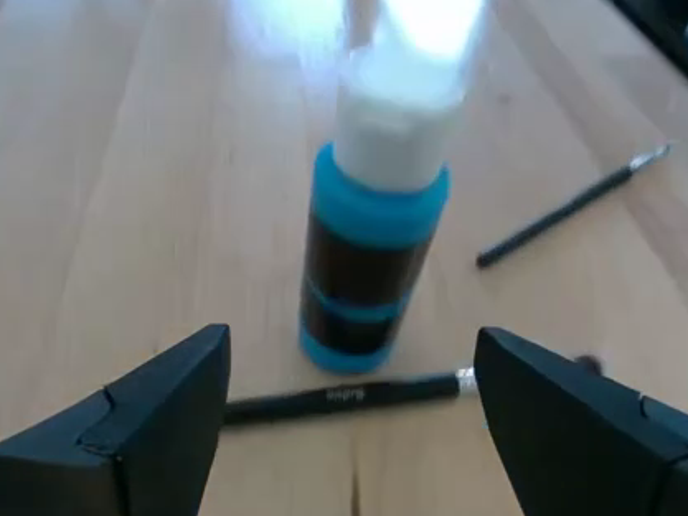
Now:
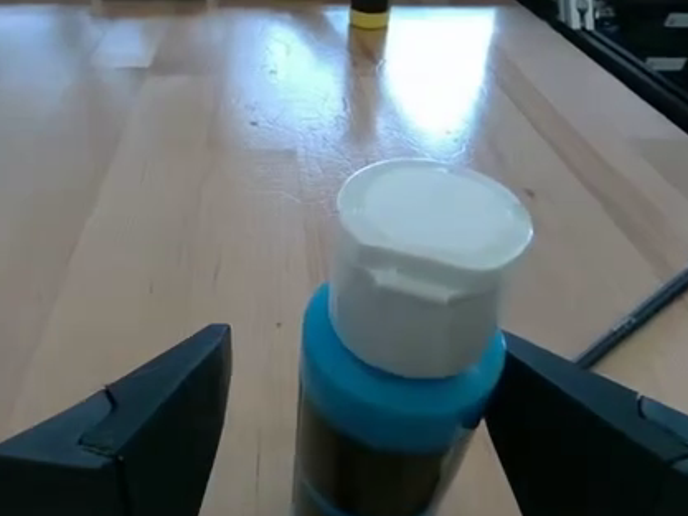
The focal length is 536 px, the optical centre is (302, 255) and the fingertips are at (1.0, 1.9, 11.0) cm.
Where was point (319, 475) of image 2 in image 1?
[320, 276]
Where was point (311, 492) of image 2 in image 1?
[315, 292]
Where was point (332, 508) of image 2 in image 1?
[330, 302]
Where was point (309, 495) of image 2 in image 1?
[313, 295]
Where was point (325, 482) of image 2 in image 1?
[324, 281]
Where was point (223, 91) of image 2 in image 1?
out of view
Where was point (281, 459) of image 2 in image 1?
[286, 295]
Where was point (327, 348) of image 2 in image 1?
[325, 181]
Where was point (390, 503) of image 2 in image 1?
[373, 291]
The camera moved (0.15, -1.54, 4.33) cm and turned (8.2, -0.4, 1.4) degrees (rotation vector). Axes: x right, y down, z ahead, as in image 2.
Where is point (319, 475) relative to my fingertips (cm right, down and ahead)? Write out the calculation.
In image 1: (320, 276)
Lens distortion: small
Without the rotation = (320, 276) rotated by (-8.2, 0.4, -1.4) degrees = (326, 353)
Shift in y = 353 - 475 = -122 px
Pixels from centre = 353 - 255 = 98 px
Depth = (focal length · move down - pixels from centre · move ahead) / shift = (536 · (-1.54) - 98 · 4.33) / (-122) = (-825.44 - 424.34) / (-122) = -1249.78 / (-122) = 10.2 cm
Right of the camera = (x - centre x) · depth / focal length = (319 - 302) · 10.2 / 536 = 0.3 cm
Down from the camera = (y - centre y) · depth / focal length = (475 - 255) · 10.2 / 536 = 4.2 cm
From the fingertips = (right, down, depth) - fingertips = (0.3, 4.2, 10.2) - (1.0, 1.9, 11.0) = (-0.7, 2.3, -0.8) cm
Between the fingers? no
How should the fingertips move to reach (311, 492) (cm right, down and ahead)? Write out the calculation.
In image 1: (315, 292)
Lens distortion: small
Without the rotation = (315, 292) rotated by (-8.2, 0.4, -1.4) degrees = (321, 370)
Shift in y = 370 - 492 = -122 px
Pixels from centre = 370 - 255 = 115 px
Depth = (focal length · move down - pixels from centre · move ahead) / shift = (536 · (-1.54) - 115 · 4.33) / (-122) = (-825.44 - 497.95) / (-122) = -1323.39 / (-122) = 10.8 cm
Right of the camera = (x - centre x) · depth / focal length = (311 - 302) · 10.8 / 536 = 0.2 cm
Down from the camera = (y - centre y) · depth / focal length = (492 - 255) · 10.8 / 536 = 4.8 cm
From the fingertips = (right, down, depth) - fingertips = (0.2, 4.8, 10.8) - (1.0, 1.9, 11.0) = (-0.8, 2.9, -0.2) cm
Between the fingers? no
